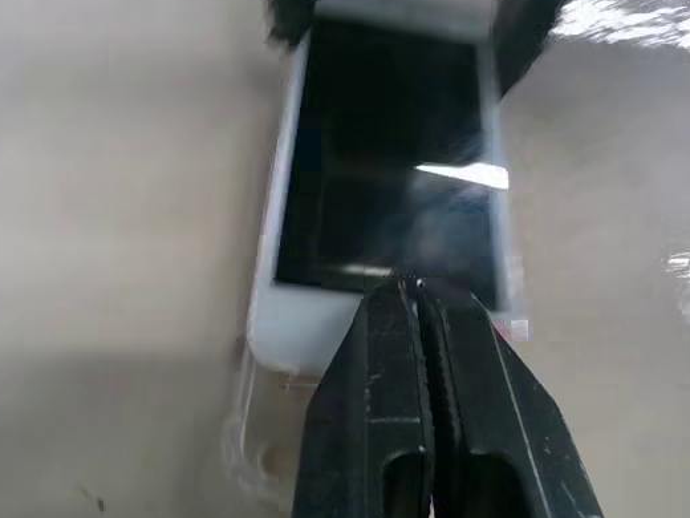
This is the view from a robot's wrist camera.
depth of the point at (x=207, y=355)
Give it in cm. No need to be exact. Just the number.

10

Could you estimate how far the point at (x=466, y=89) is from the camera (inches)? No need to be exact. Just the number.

5

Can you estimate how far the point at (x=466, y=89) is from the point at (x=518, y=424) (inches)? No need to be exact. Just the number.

4

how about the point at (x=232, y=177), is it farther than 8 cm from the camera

yes

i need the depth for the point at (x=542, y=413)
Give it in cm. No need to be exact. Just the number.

6

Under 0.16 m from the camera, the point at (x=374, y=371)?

yes

